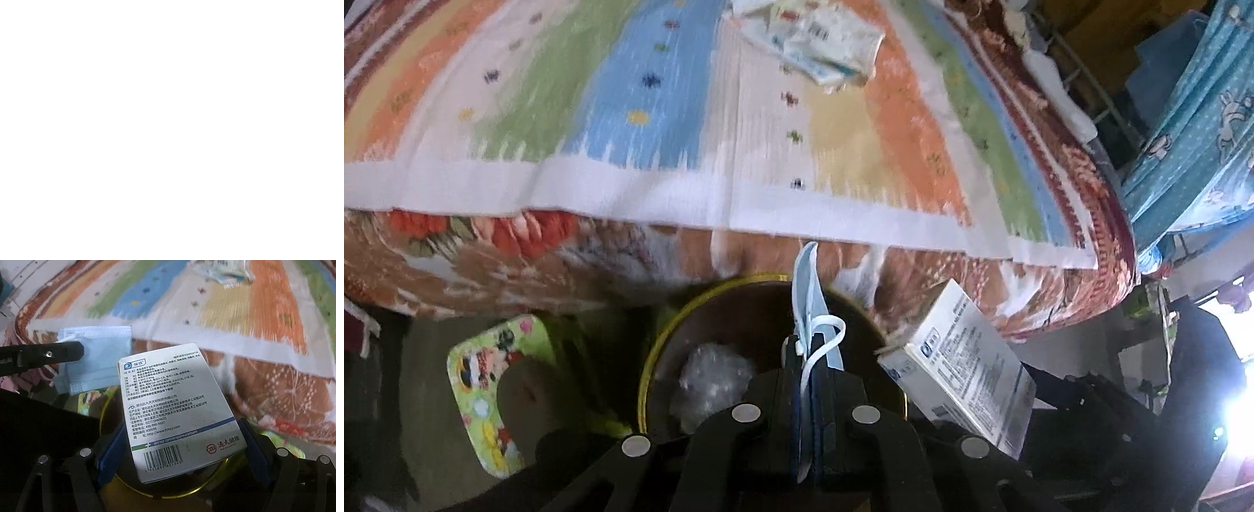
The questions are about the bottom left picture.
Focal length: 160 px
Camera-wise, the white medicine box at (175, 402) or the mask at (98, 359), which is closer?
white medicine box
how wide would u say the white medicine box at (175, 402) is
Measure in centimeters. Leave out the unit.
6.9
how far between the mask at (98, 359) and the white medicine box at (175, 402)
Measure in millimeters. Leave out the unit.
100
